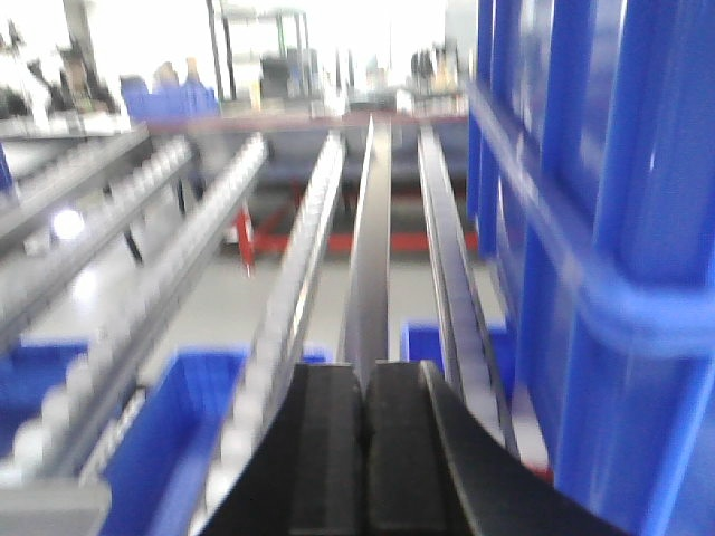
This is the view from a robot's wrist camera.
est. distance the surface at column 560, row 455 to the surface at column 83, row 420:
32.0 cm.
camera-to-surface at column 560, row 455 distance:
29.7 cm.
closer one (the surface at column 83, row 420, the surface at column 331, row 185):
The surface at column 83, row 420.
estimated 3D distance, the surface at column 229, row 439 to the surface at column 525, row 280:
22.6 cm.
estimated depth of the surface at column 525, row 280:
37.5 cm.
